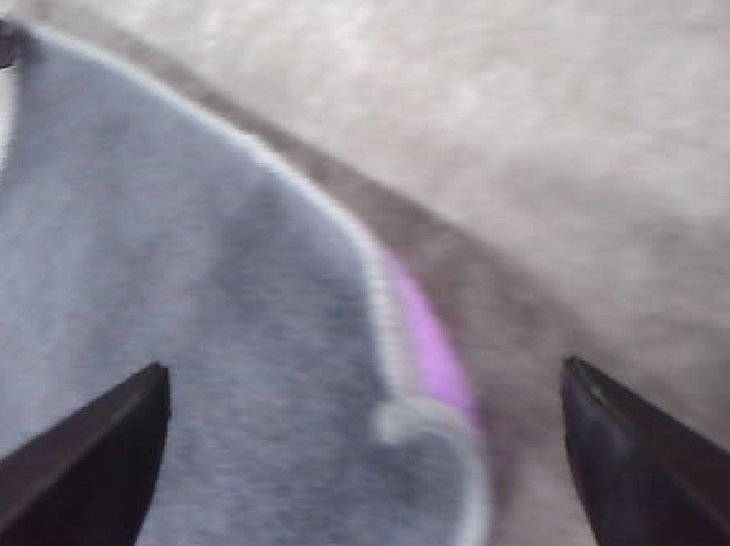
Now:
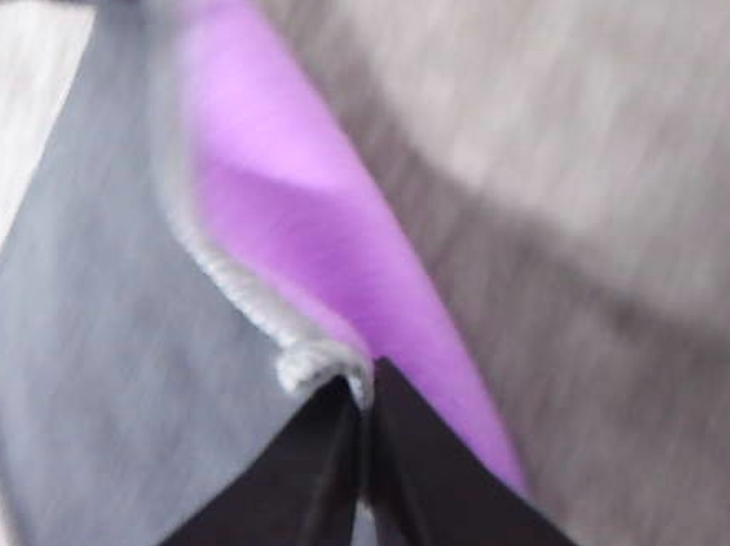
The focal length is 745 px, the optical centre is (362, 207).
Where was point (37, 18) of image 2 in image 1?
out of view
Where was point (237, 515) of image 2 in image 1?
on the gripper
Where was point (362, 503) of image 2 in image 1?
on the gripper
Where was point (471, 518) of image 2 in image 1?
on the gripper
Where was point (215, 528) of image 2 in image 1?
on the gripper
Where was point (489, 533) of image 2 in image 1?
on the gripper
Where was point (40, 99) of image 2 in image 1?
out of view
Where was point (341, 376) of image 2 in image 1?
on the gripper
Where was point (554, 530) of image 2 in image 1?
on the gripper
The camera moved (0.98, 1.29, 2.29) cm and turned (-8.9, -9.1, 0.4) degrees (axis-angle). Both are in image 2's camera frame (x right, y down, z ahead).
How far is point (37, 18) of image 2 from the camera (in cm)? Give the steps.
Same point in image 1: out of view, so can't triangulate
Depth by eye ≈ 33.5 cm
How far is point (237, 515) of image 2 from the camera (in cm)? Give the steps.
Same point in image 1: it moves with the camera, so can't triangulate
Depth by eye ≈ 7.8 cm
